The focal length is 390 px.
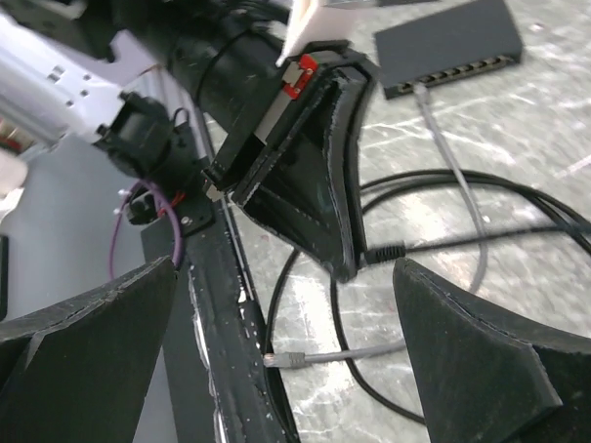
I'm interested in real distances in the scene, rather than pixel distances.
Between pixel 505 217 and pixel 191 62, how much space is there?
0.324 metres

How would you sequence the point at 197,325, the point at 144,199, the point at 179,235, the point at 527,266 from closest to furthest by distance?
the point at 527,266 < the point at 197,325 < the point at 179,235 < the point at 144,199

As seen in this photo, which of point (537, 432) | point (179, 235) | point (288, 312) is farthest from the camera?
point (179, 235)

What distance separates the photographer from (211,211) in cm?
51.1

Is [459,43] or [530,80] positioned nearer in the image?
[530,80]

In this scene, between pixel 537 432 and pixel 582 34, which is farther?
pixel 582 34

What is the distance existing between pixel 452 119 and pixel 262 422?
15.27 inches

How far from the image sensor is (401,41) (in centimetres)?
48.9

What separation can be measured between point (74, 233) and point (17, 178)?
0.731 feet

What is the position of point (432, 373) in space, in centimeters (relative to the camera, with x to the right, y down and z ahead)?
(3.8, 4.2, 10.6)

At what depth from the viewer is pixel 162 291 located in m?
0.135

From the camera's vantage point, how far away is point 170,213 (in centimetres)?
52.7

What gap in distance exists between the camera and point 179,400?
42.0 cm

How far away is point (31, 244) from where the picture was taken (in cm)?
63.5

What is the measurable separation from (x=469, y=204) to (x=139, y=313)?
361 millimetres

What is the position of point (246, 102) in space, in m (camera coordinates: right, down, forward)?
(-0.025, -0.060, 0.195)

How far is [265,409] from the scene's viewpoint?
0.384 m

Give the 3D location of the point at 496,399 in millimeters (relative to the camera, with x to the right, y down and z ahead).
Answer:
(38, 33, 72)

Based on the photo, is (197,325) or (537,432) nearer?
(537,432)

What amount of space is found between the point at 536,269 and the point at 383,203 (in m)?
0.161

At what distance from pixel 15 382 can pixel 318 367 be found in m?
0.345

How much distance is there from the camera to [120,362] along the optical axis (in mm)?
104

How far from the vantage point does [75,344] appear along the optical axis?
0.273ft
